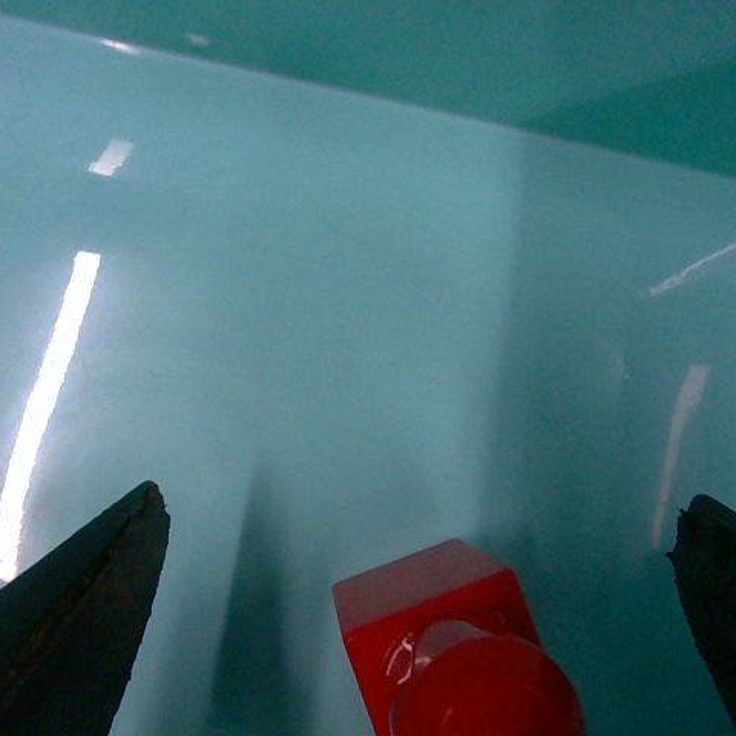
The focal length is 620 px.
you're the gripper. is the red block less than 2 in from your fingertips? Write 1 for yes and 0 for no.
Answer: 1
